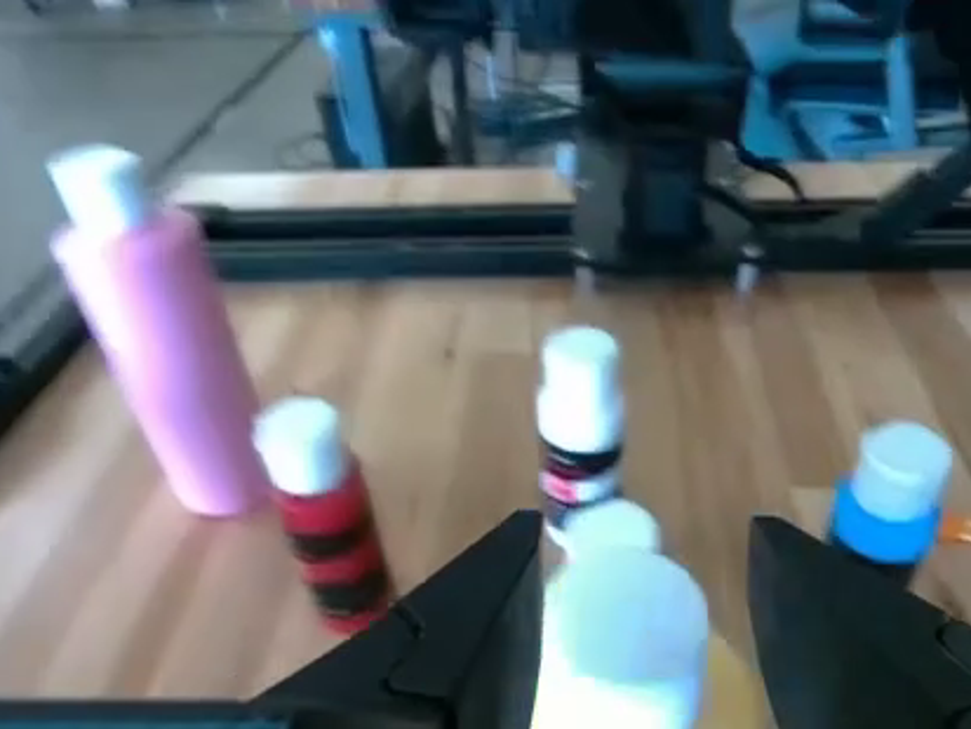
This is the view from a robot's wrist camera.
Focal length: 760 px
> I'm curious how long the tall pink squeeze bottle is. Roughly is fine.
17 cm
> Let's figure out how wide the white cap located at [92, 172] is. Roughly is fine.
3 cm
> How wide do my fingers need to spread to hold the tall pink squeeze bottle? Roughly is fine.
5 cm
